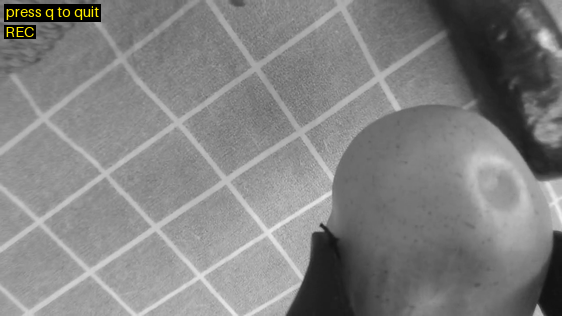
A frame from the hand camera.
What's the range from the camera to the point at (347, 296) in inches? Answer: Looks like 3.1 inches.
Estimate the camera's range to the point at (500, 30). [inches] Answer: I'd estimate 6.7 inches.
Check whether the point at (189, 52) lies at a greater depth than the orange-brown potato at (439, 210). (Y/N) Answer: Y
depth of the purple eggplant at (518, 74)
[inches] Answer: It's roughly 6.9 inches from the lens.
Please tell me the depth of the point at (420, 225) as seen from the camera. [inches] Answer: Maybe 3.4 inches.
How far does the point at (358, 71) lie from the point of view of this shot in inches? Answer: Its depth is about 7.7 inches.
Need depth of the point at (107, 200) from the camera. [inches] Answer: Looks like 8.3 inches.
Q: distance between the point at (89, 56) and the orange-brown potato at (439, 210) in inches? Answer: That's roughly 6.9 inches.
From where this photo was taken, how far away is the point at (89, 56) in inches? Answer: 7.5 inches, roughly.
